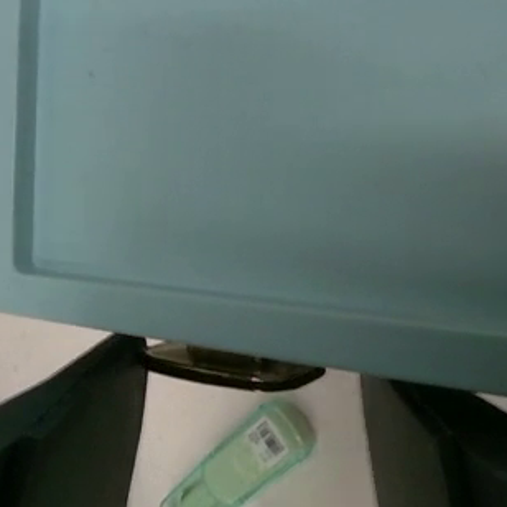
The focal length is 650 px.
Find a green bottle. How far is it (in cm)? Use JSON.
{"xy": [270, 440], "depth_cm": 25.0}
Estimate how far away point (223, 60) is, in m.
0.100
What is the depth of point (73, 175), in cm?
11.6
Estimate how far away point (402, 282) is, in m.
0.086
